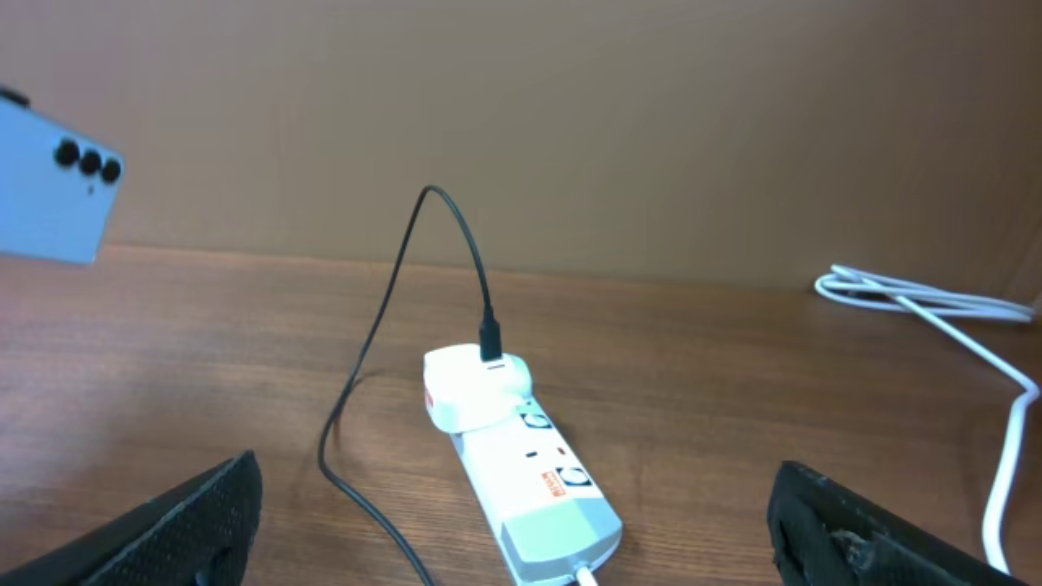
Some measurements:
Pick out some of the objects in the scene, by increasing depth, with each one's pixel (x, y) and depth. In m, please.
- white charger: [551, 524]; 0.280 m
- white cable: [928, 303]; 0.590 m

